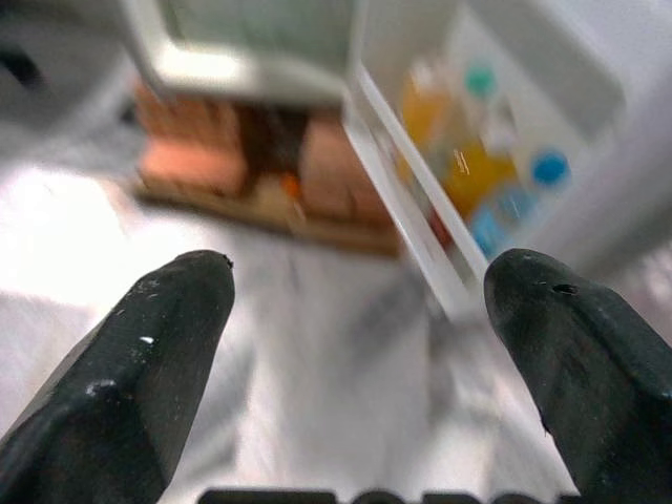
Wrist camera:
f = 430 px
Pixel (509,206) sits 0.38m from the camera.
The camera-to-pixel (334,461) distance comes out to 0.68m.
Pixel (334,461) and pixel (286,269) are 0.35m apart.
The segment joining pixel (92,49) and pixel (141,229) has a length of 0.50m.
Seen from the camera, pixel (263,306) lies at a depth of 0.79m.
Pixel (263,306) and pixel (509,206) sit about 0.53m from each other.
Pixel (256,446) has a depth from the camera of 0.68m.
